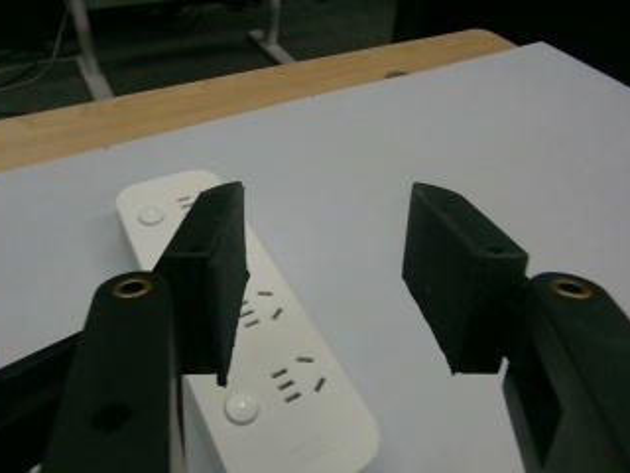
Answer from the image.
distance from camera to the spot at (469, 385) = 25 cm
camera-to-strip @ (274, 363) distance = 20 cm
depth reading for the spot at (410, 403) = 23 cm
greater camera distance (the spot at (258, 170), the spot at (514, 123)) = the spot at (514, 123)
camera depth of the spot at (487, 436) = 23 cm
the spot at (367, 56) depth estimate = 55 cm
sensor-to-spot at (424, 44) distance = 60 cm
